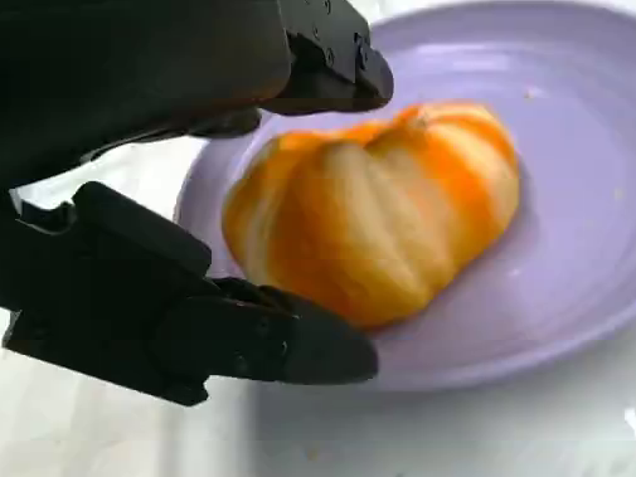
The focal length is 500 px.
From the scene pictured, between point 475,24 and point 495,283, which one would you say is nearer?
point 495,283

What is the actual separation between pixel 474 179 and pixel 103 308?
0.375 feet

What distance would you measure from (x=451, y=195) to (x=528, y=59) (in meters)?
0.104

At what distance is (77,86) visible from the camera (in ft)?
0.190

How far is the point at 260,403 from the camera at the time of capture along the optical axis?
0.167 meters

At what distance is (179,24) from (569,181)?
153 millimetres

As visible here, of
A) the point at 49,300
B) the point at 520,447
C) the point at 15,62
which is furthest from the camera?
the point at 520,447

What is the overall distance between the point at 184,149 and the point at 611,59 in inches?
8.58

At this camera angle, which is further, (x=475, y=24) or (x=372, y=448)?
(x=475, y=24)

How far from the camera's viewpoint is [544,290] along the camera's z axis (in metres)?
0.153

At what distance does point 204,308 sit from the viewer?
94 mm

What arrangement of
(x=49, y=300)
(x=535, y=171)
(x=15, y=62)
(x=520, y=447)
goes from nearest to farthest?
1. (x=15, y=62)
2. (x=49, y=300)
3. (x=520, y=447)
4. (x=535, y=171)

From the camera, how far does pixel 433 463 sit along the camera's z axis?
13.8 centimetres

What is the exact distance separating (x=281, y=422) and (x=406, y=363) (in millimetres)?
44

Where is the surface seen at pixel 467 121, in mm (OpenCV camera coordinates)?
(49, -38, 163)

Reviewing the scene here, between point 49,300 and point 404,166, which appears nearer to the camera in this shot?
point 49,300

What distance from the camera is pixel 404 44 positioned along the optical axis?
0.807 ft

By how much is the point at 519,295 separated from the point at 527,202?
0.039 m

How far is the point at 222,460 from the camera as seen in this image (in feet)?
0.520

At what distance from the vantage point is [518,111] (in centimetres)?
20.5

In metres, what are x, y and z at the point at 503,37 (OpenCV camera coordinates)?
(0.084, -0.092, 0.225)

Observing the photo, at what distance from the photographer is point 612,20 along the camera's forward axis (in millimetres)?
194

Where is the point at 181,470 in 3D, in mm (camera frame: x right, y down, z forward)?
(-44, 75, 161)
